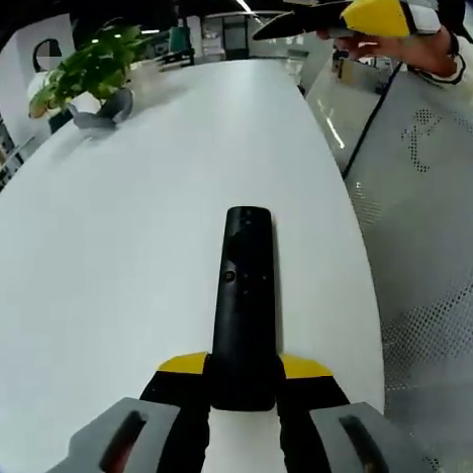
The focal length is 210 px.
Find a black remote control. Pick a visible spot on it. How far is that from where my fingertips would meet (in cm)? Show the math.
Where the fingertips would meet: at (242, 329), depth ~ 12.4 cm
Black remote control: at (243, 362), depth ~ 10.1 cm
Forward = object depth - fingertip depth = 10.1 - 12.4 = -2.3 cm
Right of the fingertips ~ 0.1 cm
Down from the fingertips ~ 1.0 cm
Distance = sqrt(forward**2 + right**2 + down**2) = sqrt((-2.3)**2 + 0.1**2 + 1.0**2) = 2.5 cm
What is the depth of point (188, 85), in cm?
54.6
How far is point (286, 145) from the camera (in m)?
0.26
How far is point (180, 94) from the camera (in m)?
0.47
